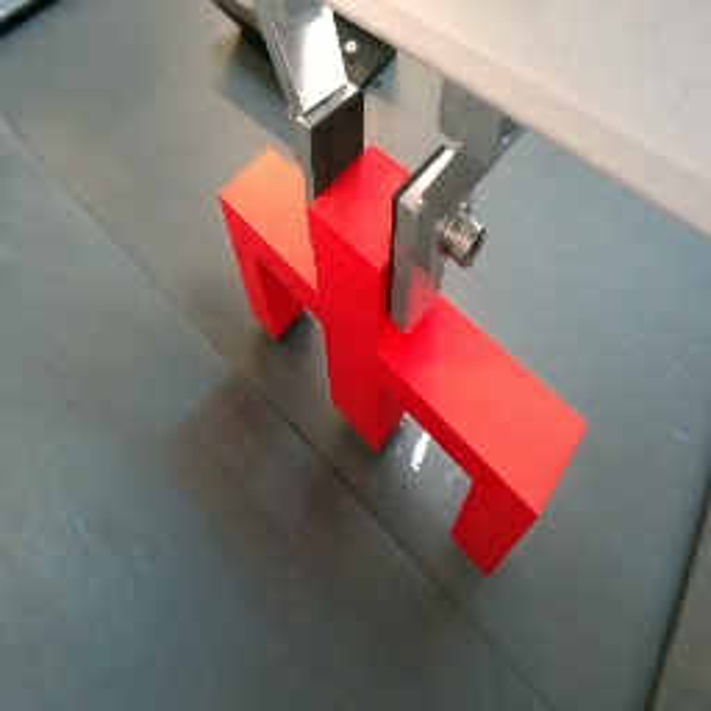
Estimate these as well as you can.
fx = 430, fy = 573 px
From the camera, how far is pixel (606,567) in cm? A rough figure will do. Number only.
Answer:
20
From the camera, how far is pixel (456,687) in cm? A rough figure will do. Number only.
Answer:
18
From the camera, how far is pixel (281,159) in cm? A rough figure will do. Number only.
Answer:
20
From the camera, how far is pixel (706,473) in cm? A rough figure will do. Number only.
Answer:
22
From the camera, how far is pixel (395,59) in cm? A rough figure will do. Number only.
Answer:
34
From the camera, how far is pixel (526,70) in cm? A rough figure will do. Number only.
Answer:
7
what is distance of pixel (656,154) to the camera
Answer in cm. A rough figure will do. Number only.
Answer:
6
How far apart, point to point, are pixel (606,567) and pixel (656,154) in cm? A rough figure will do. Number only.
Answer:
19
